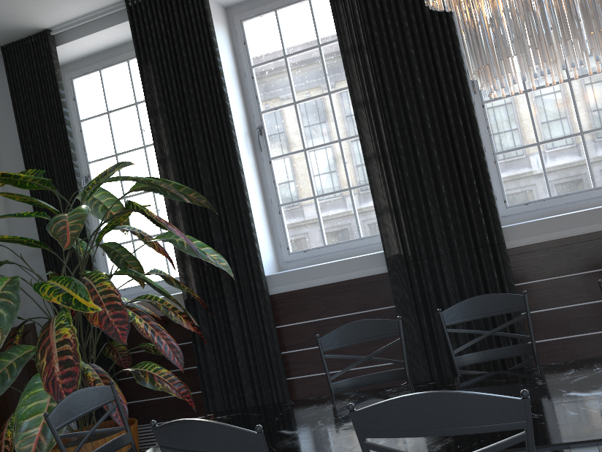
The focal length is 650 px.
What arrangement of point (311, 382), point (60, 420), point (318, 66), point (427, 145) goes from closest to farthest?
point (60, 420) → point (427, 145) → point (311, 382) → point (318, 66)

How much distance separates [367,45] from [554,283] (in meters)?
1.83

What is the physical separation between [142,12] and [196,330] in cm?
225

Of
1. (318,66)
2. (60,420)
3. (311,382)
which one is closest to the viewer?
(60,420)

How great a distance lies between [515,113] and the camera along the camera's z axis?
13.5ft

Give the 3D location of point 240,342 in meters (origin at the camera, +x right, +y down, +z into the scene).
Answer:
(-0.40, 0.77, 4.33)

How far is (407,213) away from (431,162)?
0.35 metres

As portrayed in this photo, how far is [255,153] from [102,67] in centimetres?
149

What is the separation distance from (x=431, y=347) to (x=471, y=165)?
1.12 meters

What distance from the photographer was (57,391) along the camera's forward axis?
3079 mm

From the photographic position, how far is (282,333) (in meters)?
4.33

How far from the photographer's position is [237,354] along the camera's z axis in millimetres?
4324

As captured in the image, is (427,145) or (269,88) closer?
(427,145)

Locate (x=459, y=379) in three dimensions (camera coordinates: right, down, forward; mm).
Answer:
(622, 602, 2530)

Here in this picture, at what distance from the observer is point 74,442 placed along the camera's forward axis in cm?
406

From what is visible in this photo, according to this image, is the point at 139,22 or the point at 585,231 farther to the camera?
the point at 139,22

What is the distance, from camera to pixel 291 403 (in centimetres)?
277

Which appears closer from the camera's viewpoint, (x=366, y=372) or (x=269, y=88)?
(x=366, y=372)

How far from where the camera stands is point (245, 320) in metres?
4.33

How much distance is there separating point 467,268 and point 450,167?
0.61 m

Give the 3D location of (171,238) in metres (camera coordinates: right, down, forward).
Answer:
(-0.79, 0.08, 4.01)

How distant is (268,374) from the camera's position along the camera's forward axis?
430 centimetres

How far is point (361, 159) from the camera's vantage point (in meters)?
4.47
